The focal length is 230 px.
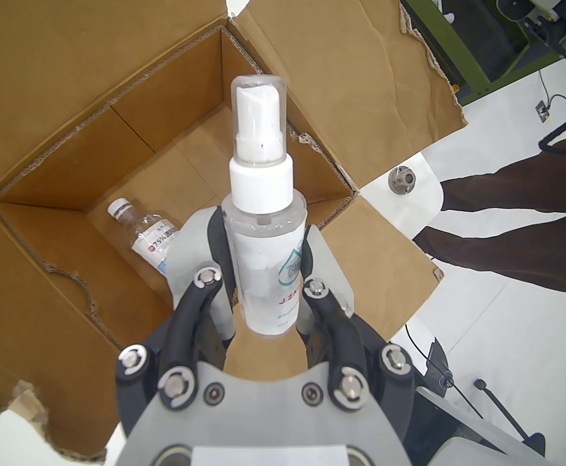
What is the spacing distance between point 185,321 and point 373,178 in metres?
0.245

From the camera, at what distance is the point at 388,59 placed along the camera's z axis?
0.684ft

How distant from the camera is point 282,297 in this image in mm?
132

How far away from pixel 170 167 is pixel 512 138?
1942mm

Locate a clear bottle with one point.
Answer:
(151, 245)

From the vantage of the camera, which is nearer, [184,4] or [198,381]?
[198,381]

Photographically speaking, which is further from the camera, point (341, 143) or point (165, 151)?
point (165, 151)

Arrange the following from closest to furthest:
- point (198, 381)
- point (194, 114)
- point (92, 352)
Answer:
point (198, 381)
point (92, 352)
point (194, 114)

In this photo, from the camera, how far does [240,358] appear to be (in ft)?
0.711

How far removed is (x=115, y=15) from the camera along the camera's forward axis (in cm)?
16.2

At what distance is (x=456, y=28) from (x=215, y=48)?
1011 mm

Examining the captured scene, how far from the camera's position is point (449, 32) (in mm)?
668

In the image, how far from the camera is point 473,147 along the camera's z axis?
1.314m

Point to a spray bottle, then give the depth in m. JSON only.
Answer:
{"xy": [260, 167], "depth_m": 0.088}

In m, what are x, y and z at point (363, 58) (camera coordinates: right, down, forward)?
(0.076, -0.164, 0.213)

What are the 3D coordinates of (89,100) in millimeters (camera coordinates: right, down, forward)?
(-179, -123, 191)

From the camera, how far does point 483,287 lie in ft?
4.437

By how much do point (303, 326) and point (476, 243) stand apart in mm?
950

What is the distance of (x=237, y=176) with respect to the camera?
91mm
